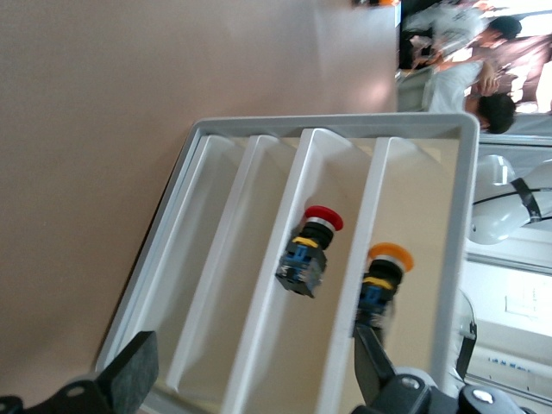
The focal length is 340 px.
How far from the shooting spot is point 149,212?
0.348 m

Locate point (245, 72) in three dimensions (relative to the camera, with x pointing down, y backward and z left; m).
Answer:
(-0.192, -0.464, 0.046)

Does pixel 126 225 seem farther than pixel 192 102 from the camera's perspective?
No

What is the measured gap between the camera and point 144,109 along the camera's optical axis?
32.7cm

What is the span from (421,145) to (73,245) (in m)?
0.310

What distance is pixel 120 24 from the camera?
0.293 meters

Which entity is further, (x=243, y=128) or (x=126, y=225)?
(x=243, y=128)

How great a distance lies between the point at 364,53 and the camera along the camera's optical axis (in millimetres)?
952

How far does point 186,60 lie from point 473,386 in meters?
0.380

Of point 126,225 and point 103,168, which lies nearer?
point 103,168

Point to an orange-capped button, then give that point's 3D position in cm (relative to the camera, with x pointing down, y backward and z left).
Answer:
(382, 280), at (5.4, -25.7, -8.0)

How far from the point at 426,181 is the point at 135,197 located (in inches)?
10.72

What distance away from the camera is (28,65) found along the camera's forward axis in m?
0.236

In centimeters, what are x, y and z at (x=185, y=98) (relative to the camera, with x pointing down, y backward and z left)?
(-12.6, -37.3, 10.4)

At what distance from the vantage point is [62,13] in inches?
9.91

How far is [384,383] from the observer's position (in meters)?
0.111

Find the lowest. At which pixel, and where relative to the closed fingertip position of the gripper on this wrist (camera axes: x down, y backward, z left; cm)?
(226,251), offset (-2.3, -15.5, 3.9)

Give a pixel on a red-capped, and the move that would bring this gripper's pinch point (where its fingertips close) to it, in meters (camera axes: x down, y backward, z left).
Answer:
(310,251), offset (-0.027, -0.122, -0.037)

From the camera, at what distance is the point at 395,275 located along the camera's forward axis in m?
0.260

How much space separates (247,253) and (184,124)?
0.168m
